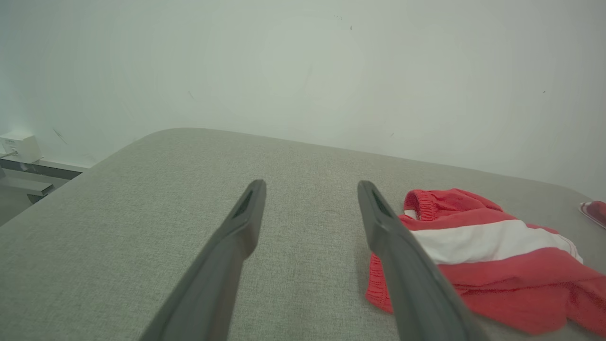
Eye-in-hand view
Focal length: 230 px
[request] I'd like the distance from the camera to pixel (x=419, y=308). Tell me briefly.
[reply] In camera coordinates, pixel (x=419, y=308) has a depth of 5.8 cm.
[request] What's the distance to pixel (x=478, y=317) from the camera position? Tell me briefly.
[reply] The distance from the camera to pixel (x=478, y=317) is 20.6 cm.
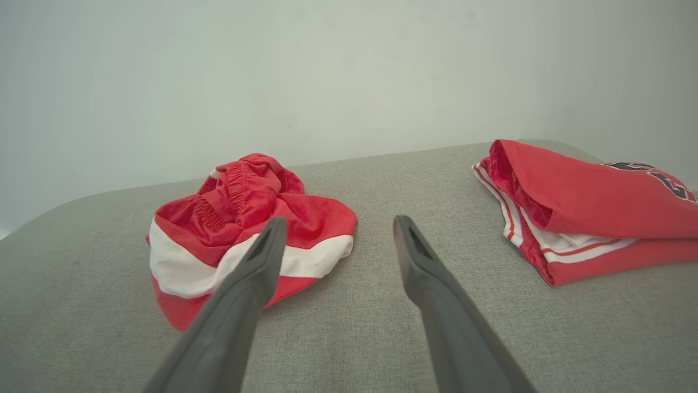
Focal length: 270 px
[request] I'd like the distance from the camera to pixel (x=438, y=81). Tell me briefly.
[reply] In camera coordinates, pixel (x=438, y=81) has a depth of 57.1 cm.
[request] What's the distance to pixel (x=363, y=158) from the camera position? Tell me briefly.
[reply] The distance from the camera to pixel (x=363, y=158) is 47.6 cm.
